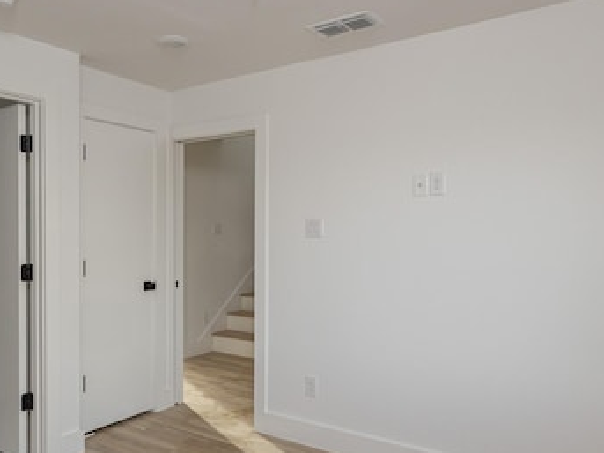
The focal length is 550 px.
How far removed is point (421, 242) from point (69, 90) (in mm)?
2195

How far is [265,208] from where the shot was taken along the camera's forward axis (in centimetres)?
365

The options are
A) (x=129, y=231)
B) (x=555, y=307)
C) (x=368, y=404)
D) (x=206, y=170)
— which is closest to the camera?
(x=555, y=307)

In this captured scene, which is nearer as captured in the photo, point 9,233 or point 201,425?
point 9,233

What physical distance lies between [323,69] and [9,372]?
8.51ft

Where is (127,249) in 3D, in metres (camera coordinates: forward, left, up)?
(3.79, 1.24, -0.16)

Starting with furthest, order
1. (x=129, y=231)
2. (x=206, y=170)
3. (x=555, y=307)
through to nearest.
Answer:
(x=206, y=170) → (x=129, y=231) → (x=555, y=307)

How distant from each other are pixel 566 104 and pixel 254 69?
6.11 feet

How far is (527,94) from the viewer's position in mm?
2785

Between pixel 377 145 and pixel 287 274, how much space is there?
0.99 m

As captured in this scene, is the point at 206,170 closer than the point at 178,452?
No

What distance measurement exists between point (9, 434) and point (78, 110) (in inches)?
76.7

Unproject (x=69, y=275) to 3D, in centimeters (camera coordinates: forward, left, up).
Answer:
(312, 137, -29)

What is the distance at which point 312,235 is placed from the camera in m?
3.46

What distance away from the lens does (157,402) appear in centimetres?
400

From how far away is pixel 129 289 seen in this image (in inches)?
150

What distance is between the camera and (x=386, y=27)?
9.58ft

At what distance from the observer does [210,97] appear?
12.8 feet

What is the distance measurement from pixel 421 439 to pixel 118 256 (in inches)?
88.8

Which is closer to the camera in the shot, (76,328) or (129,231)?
(76,328)

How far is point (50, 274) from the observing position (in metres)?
3.02

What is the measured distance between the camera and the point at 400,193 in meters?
3.14

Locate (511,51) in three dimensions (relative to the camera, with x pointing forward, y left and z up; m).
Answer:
(2.82, -1.02, 0.85)
